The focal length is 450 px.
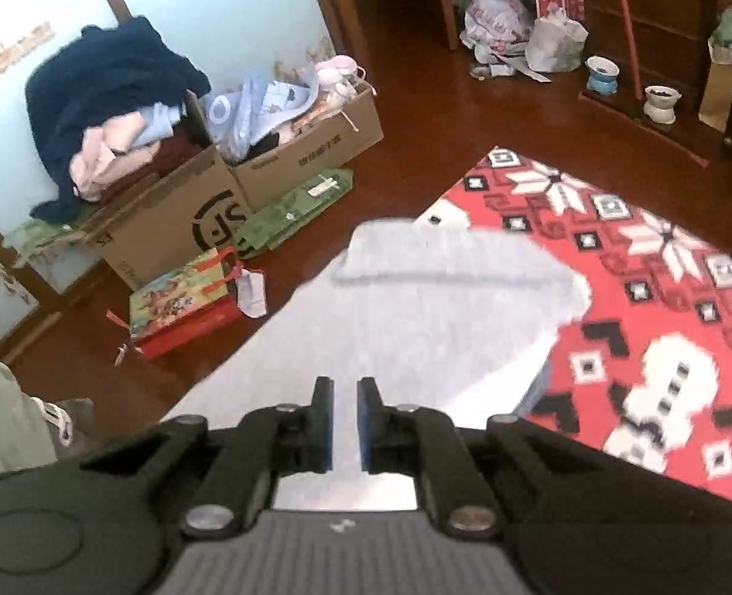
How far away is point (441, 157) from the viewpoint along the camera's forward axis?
4.191 feet

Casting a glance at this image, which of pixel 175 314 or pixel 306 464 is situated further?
pixel 175 314

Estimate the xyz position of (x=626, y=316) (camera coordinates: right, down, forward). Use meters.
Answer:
(0.208, 0.017, 0.313)

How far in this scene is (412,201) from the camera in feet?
3.92

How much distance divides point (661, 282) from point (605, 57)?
1.39m

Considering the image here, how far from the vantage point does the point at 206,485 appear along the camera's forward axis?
0.197 ft

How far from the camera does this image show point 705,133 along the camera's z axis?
1065 millimetres

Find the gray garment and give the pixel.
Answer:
(436, 317)

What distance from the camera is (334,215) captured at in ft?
4.04

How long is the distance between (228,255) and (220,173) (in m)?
0.22

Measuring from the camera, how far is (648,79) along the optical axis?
3.813 feet

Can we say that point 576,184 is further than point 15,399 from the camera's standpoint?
No

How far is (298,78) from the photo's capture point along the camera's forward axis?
4.322ft

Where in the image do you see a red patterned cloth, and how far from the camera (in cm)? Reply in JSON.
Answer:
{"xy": [678, 305], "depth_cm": 30.5}

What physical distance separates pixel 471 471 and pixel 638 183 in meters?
1.27

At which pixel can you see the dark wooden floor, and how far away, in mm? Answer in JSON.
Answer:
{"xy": [418, 81], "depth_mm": 1588}

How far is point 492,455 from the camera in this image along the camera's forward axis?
77mm

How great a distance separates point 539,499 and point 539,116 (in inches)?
58.64

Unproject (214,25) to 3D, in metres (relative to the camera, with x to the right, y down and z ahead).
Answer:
(-0.455, -0.833, 1.132)

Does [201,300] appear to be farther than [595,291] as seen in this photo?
Yes
